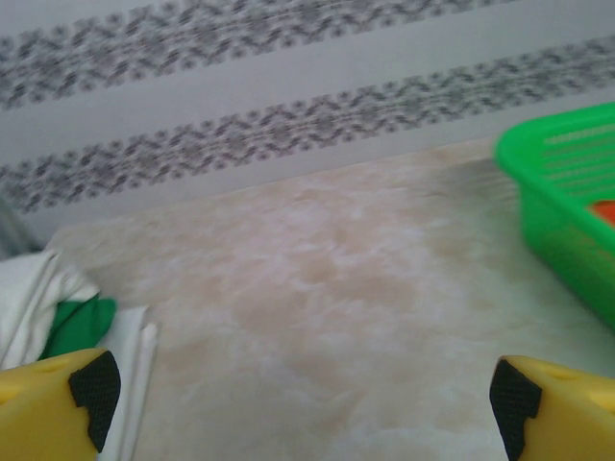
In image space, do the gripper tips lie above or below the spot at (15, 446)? In the shot, the gripper tips are above the spot at (15, 446).
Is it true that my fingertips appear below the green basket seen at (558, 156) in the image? Yes.
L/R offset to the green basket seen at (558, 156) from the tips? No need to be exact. It comes to 240mm right.
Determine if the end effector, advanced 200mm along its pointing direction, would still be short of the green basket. Yes.
